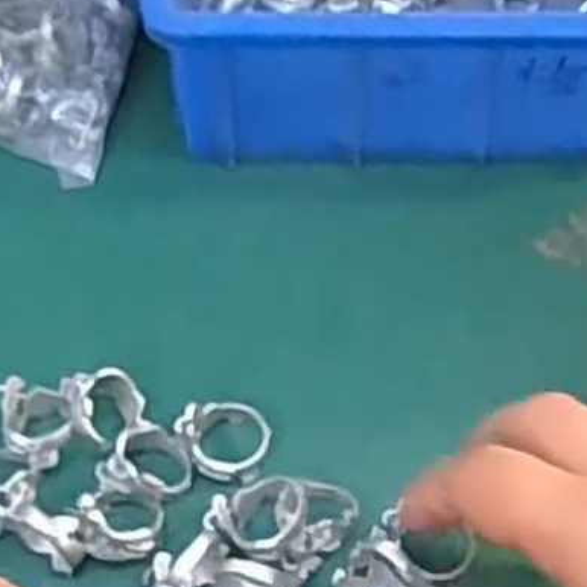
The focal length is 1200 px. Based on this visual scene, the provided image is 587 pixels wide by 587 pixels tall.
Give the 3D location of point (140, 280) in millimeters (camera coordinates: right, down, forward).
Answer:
(-54, -4, 430)

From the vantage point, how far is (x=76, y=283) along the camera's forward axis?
1.419 ft

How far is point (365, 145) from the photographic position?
451 millimetres

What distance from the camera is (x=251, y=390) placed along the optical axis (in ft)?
1.307

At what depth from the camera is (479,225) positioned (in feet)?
1.439

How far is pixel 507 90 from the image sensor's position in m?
0.432

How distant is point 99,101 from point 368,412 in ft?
0.528

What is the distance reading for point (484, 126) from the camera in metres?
0.445

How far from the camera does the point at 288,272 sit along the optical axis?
427 millimetres

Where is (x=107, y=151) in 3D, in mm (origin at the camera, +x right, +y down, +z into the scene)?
(-70, -53, 461)

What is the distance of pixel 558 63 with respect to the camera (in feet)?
1.382

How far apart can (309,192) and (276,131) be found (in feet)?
0.082

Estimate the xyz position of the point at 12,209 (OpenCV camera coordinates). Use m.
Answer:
(-0.103, -0.031, 0.452)

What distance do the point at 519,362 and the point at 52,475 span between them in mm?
158

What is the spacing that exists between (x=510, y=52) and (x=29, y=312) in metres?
0.190

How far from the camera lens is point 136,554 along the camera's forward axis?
34.9 centimetres
